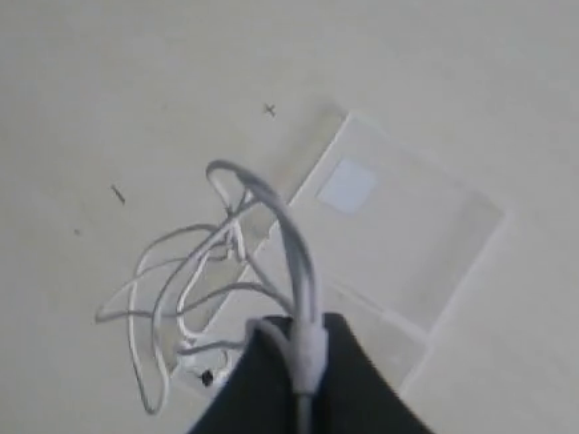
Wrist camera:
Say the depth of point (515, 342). Depth: 14.7 in.
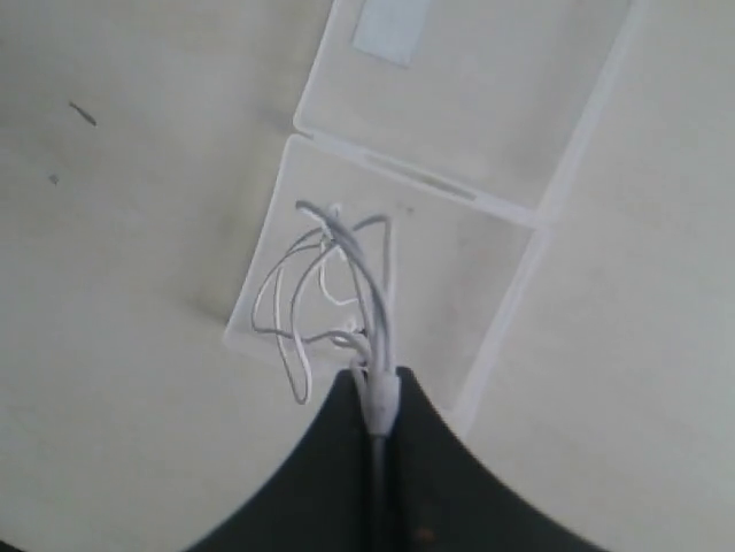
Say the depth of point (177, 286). Depth: 10.2 in.
